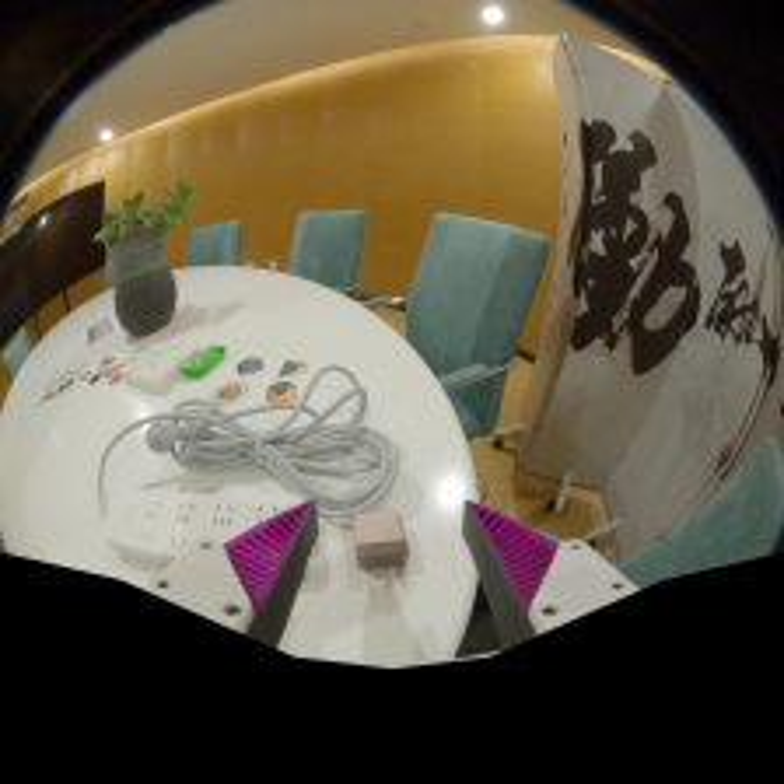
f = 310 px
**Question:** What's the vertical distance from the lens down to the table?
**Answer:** The camera is at 24.7 cm.

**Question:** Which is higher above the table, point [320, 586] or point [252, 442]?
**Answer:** It's point [252, 442].

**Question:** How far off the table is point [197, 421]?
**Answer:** It's 5.7 cm up.

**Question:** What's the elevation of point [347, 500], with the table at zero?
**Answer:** Its height is 2.8 cm.

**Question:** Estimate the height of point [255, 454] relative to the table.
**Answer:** Its height is 2.8 cm.

